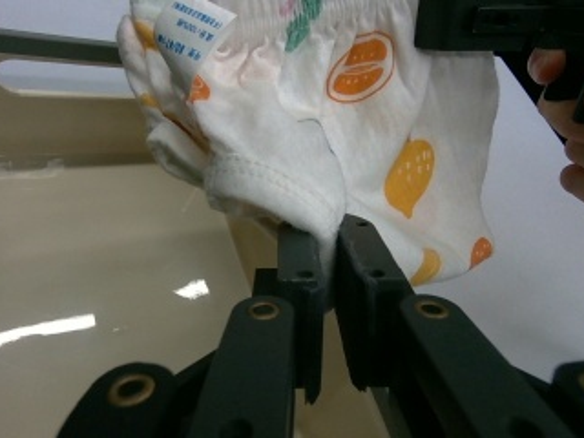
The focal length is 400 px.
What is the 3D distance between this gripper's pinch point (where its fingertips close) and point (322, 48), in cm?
6.7

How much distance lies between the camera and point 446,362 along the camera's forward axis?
0.058m

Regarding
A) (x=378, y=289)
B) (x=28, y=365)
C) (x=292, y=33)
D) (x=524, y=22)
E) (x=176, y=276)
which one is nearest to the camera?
(x=378, y=289)

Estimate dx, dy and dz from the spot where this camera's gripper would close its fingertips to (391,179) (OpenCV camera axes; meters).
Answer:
(0.031, -0.023, 0.047)

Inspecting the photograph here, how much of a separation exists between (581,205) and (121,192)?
0.644 m

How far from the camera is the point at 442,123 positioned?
0.563 ft

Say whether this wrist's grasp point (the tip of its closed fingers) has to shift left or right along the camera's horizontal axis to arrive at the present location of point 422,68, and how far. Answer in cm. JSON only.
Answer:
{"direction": "right", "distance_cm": 4.3}

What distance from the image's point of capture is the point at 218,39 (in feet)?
0.308

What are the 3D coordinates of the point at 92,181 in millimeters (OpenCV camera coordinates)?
(-134, -25, 264)

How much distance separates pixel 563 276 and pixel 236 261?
0.416 metres

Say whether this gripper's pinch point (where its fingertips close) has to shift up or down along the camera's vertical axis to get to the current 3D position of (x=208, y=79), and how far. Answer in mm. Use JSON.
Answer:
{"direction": "up", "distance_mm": 41}

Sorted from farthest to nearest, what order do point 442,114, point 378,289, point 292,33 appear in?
point 442,114 → point 292,33 → point 378,289

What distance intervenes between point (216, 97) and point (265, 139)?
0.016 meters

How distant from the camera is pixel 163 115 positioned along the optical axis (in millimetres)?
109

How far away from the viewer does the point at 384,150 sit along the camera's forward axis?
0.488ft

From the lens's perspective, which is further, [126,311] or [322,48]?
[126,311]

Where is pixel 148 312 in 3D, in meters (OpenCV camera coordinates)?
(-0.087, 0.057, 0.239)

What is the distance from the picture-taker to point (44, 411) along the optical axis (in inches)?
7.69

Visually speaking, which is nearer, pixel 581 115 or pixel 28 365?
pixel 581 115

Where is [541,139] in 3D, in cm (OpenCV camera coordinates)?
(40.6, -13.0, 64.3)

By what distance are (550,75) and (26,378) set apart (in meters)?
0.288

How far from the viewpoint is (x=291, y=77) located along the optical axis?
0.118 m

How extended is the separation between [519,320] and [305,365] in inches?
15.79

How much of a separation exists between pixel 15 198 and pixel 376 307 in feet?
0.806

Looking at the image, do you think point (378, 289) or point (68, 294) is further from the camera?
point (68, 294)

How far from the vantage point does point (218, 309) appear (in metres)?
0.259

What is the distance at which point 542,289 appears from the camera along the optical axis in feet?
1.460
